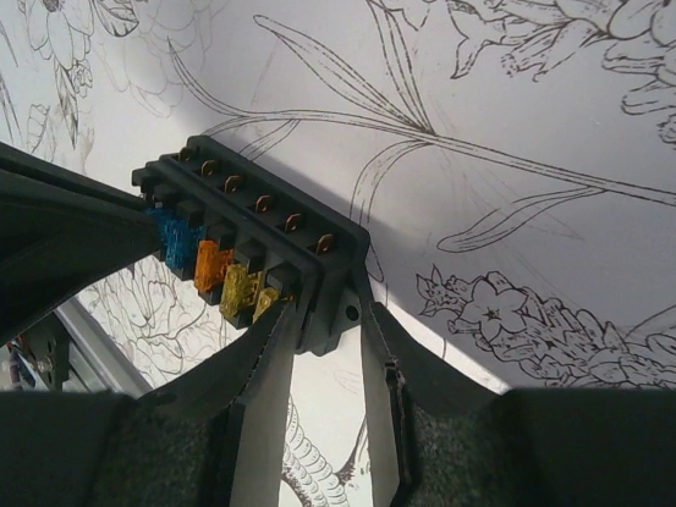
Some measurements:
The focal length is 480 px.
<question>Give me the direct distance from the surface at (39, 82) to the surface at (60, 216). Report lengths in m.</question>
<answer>The 3D distance between the surface at (39, 82) and the surface at (60, 216) comes to 0.215 meters.</answer>
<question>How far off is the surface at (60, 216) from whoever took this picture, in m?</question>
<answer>From the lens, the surface at (60, 216) is about 0.140 meters away.</answer>
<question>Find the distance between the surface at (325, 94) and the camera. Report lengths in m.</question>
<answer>Relative to the camera, the surface at (325, 94) sits at a depth of 0.158 meters.</answer>
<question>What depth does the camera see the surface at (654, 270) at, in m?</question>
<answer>The surface at (654, 270) appears at a camera distance of 0.110 meters.</answer>
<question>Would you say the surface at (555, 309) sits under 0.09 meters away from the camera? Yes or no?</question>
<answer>No.</answer>
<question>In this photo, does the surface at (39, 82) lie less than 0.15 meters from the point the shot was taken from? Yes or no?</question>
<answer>No.</answer>
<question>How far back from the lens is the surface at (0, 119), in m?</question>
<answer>The surface at (0, 119) sits 0.358 meters from the camera.</answer>
